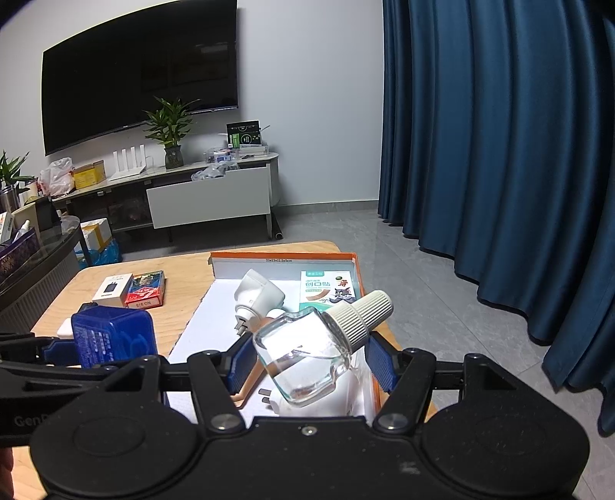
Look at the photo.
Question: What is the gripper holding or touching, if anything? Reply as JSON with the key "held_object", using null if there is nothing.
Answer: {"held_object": "clear bottle with a white ribbed cap"}

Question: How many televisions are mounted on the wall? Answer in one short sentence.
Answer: There is one television on the wall.

Question: What's the depth of the spot at pixel (x=122, y=282) in this frame, in m? Round it. Number only.
Answer: 0.4

Question: How far is the spot at pixel (x=368, y=116) away from the grey tiled floor seen at (x=384, y=262), in m? Round it. Number only.
Answer: 0.9

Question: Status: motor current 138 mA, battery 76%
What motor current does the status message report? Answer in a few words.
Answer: 138 mA

Question: what is distance between the green-and-black box seen at (x=243, y=134) and the potted plant seen at (x=168, y=130)
Answer in m. Round it. Number only.
Answer: 0.4

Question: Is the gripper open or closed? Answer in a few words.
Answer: Partly open, closed around an object

